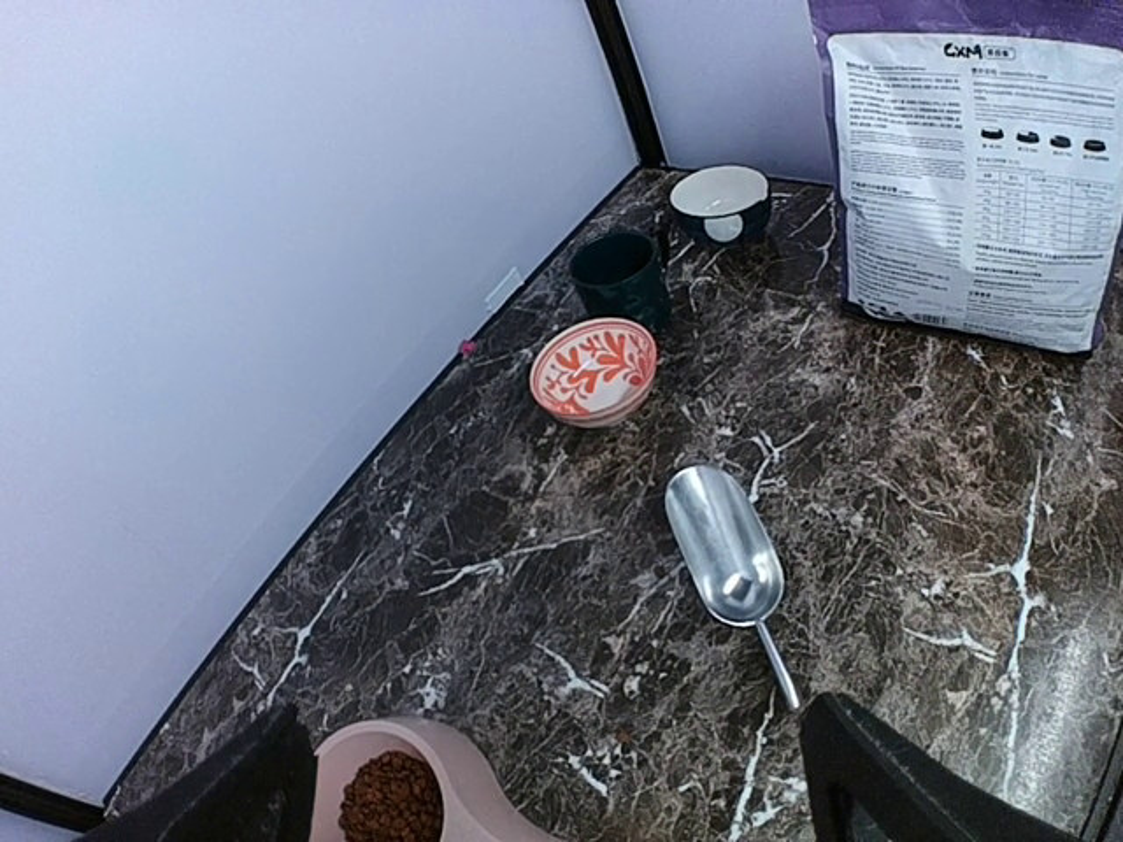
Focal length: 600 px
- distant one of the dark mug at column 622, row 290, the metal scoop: the dark mug
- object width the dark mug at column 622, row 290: 0.089 metres
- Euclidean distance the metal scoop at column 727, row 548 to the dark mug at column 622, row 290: 0.263 metres
